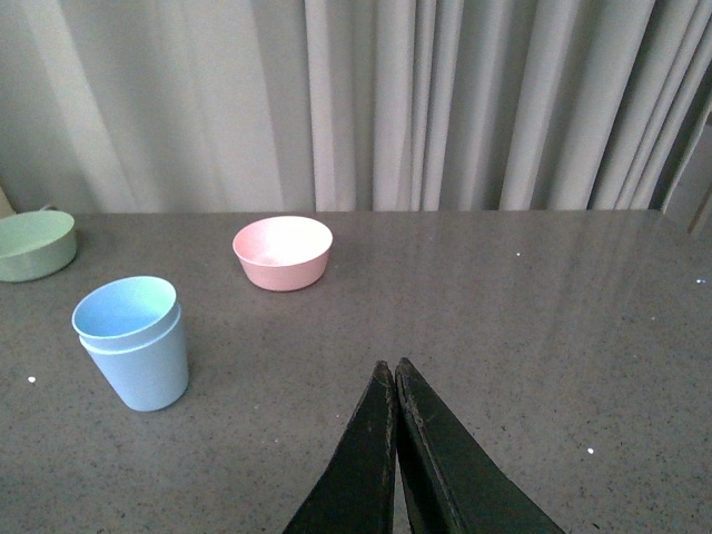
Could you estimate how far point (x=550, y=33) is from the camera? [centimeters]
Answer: roughly 56.1 cm
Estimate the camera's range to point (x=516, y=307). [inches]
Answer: roughly 19.9 in
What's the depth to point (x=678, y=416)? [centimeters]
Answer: roughly 37.6 cm
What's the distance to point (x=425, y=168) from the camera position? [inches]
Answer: roughly 26.4 in
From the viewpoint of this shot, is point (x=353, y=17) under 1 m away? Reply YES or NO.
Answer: YES
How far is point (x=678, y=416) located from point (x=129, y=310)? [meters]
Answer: roughly 0.482 m
